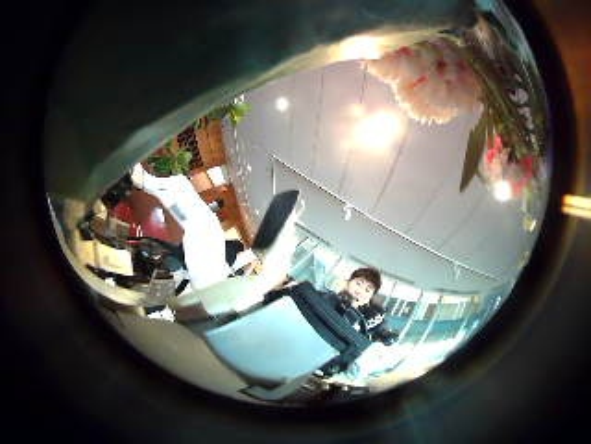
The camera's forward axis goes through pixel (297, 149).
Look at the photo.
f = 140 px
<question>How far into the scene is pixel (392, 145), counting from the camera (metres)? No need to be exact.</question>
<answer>1.28 metres, roughly.</answer>
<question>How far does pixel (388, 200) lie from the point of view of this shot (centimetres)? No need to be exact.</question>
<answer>About 143 centimetres from the camera.</answer>
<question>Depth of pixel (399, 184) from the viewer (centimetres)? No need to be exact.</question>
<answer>Close to 129 centimetres.</answer>
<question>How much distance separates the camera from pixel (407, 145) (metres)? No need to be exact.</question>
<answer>Estimated at 1.16 metres.</answer>
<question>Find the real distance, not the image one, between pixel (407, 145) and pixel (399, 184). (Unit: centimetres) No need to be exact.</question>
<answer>Roughly 44 centimetres.</answer>
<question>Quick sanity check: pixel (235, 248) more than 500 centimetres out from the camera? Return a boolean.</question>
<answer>False</answer>
